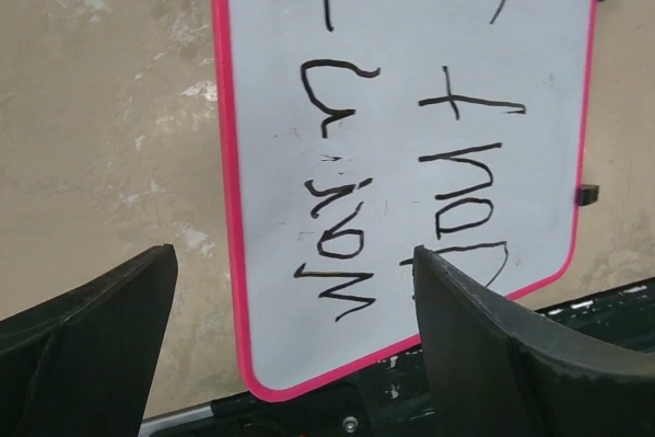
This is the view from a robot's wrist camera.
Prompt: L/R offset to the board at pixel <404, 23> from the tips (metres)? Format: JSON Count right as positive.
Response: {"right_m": 0.052}

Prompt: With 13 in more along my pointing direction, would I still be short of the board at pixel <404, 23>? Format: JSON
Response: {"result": false}

